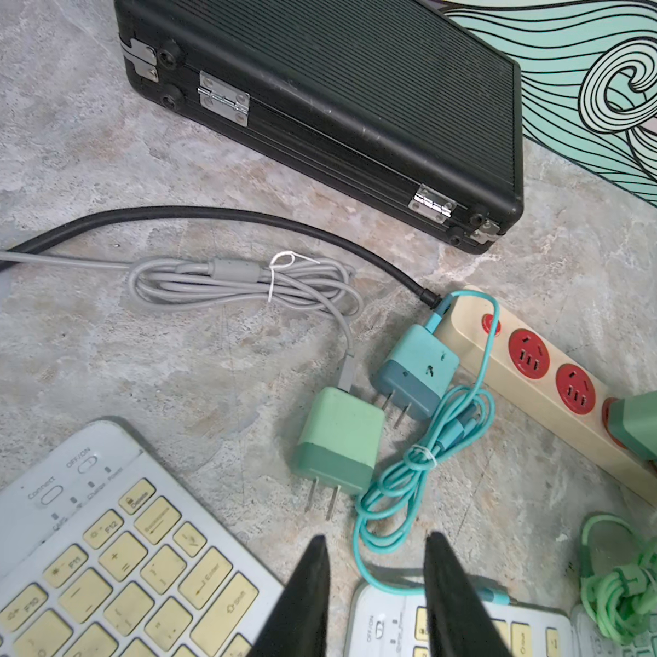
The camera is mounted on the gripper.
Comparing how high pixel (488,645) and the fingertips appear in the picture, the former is lower.
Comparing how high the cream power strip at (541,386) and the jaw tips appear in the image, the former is higher.
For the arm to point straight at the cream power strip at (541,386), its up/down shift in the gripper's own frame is 6.5 cm down.
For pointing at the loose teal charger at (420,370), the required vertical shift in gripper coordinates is down.
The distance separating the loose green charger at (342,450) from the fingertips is 10.4 cm.
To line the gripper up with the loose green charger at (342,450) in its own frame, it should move 1.9 cm left and 5.3 cm down.
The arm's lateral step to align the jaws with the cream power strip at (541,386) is 12.0 cm right.
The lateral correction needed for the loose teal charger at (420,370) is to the right.
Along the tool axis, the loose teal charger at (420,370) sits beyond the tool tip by 13.8 cm.
